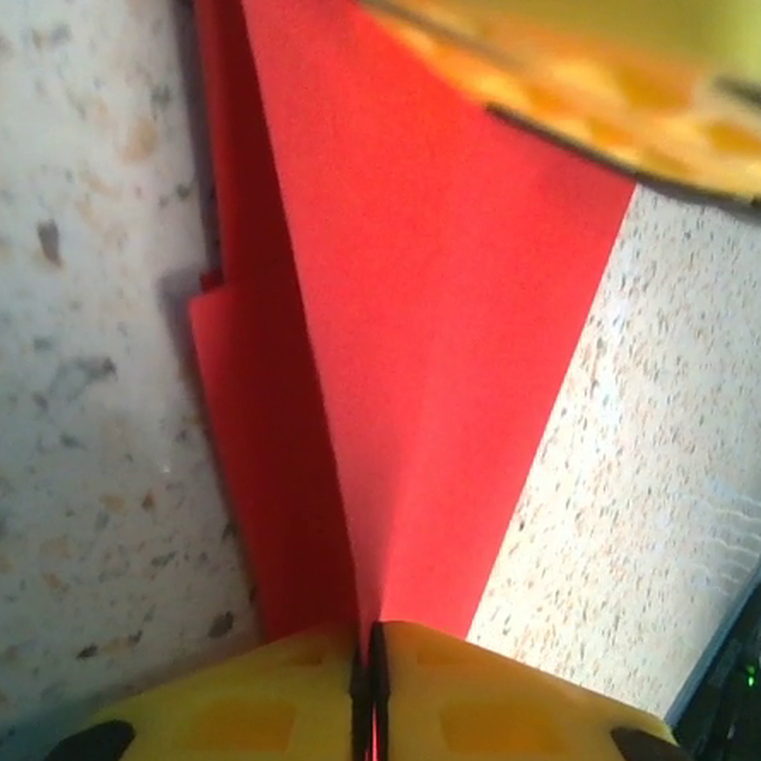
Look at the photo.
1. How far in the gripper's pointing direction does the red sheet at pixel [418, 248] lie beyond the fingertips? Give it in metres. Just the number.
0.023
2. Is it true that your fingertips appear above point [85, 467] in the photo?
no
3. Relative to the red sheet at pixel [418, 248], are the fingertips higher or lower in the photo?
lower
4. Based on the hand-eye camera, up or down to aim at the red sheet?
up
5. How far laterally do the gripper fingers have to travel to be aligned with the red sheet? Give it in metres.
0.006 right
